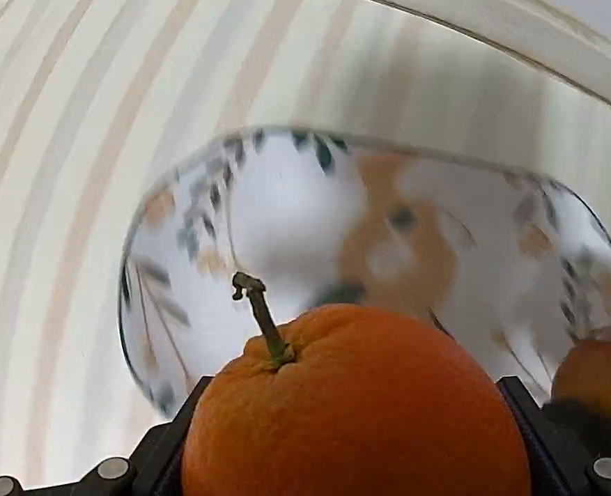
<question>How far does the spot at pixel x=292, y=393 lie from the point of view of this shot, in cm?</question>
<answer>Its depth is about 7.8 centimeters.</answer>
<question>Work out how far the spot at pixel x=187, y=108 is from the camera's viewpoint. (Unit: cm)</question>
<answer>Its depth is about 22.5 centimeters.</answer>
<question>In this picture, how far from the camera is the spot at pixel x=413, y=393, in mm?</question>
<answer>Around 75 millimeters.</answer>
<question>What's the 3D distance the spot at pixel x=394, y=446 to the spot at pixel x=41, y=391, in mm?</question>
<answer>Somewhere around 218 millimeters.</answer>
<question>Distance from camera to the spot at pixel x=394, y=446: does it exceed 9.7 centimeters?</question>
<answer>No</answer>
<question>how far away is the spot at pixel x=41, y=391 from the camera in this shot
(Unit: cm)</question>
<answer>20.0 centimeters or so.</answer>
